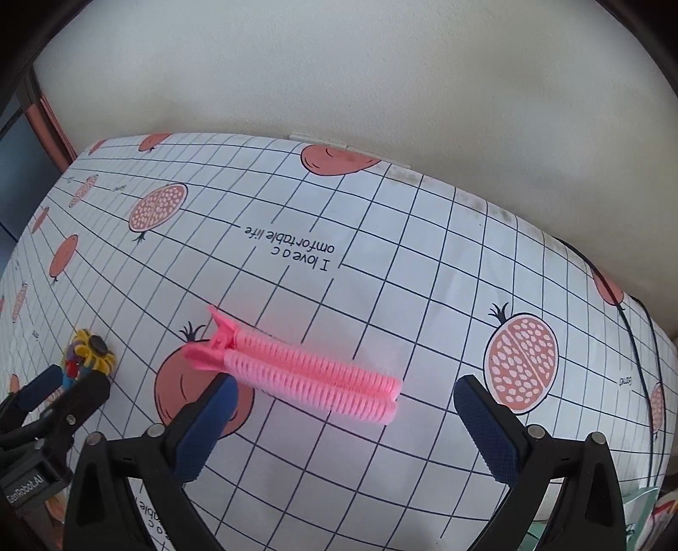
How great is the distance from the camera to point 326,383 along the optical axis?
11.9 cm

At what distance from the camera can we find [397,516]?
10.0 centimetres

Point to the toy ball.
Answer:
[88,352]

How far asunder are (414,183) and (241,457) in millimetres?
224

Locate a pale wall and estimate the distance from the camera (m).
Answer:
(339, 76), 0.202 m

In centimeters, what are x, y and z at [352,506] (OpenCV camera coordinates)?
(0.5, 10.8, 10.4)

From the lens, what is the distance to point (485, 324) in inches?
5.68

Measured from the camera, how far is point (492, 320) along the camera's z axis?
0.146 m

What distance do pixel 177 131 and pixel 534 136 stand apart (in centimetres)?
54.6

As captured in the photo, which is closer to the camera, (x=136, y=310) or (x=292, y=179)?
(x=136, y=310)

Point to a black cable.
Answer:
(631, 336)

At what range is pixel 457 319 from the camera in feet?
0.480

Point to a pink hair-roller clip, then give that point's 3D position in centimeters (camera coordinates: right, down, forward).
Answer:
[296,373], at (-2.2, 3.6, 12.0)

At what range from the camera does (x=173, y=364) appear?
0.134 metres

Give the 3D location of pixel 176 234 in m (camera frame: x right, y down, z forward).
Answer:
(-0.135, -0.052, 0.175)

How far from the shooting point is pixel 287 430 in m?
0.122

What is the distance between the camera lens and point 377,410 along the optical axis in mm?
114

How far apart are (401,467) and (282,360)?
0.276ft

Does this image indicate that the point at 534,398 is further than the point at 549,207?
No

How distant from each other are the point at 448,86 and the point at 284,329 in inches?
10.07

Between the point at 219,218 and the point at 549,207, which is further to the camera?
the point at 549,207
